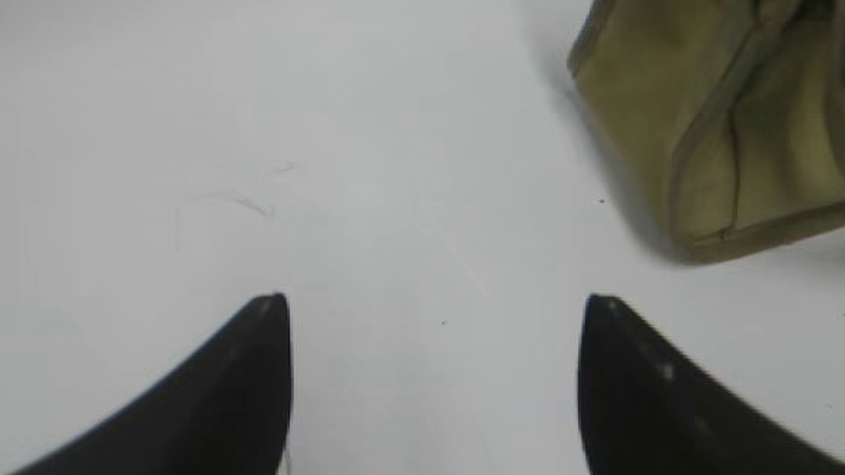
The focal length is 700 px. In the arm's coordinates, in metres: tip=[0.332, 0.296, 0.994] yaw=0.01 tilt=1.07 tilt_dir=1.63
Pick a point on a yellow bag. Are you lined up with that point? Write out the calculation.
Yellow bag: pixel (735, 111)
Spot straight below the gripper: below the image
Gap right in the image ~ 0.133 m
Gap up in the image ~ 0.181 m
Image right, in the arm's axes = (cos(yaw), sin(yaw)) = (cos(0.01), sin(0.01)) = (1.000, 0.010)
Image up, in the arm's axes = (-sin(yaw), cos(yaw)) = (-0.010, 1.000)
Move = gap right * image right + gap up * image up = 0.133 * (1.000, 0.010) + 0.181 * (-0.010, 1.000) = (0.131, 0.182) m
Goal = tip + move = (0.332, 0.296) + (0.131, 0.182) = (0.463, 0.478) m
Distance to move = sqrt(0.131**2 + 0.182**2) = 0.224 m
Lined up (within 0.02 m)? 0.224 >= 0.02, so no
